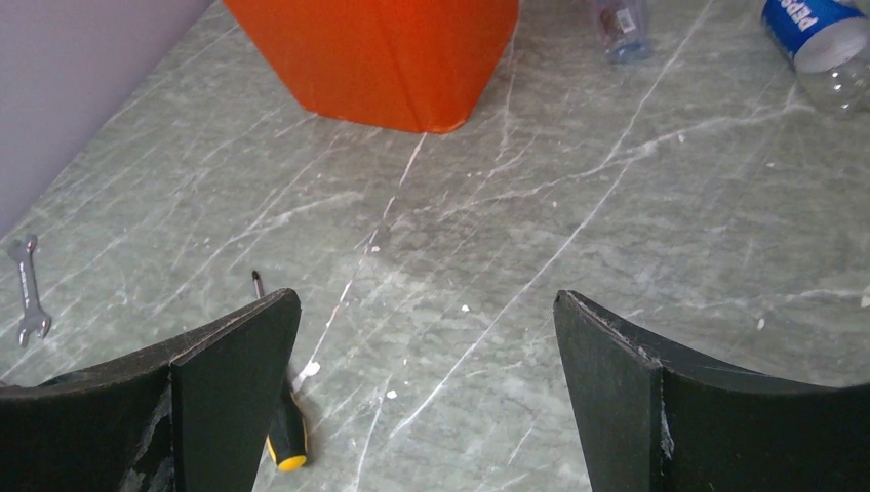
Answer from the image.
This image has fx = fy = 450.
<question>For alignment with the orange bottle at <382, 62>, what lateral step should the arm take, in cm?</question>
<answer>5.3cm to the left or so.</answer>
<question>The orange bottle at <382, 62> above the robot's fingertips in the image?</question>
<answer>Yes.</answer>
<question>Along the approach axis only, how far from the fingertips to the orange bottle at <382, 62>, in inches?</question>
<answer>About 12.7in.</answer>
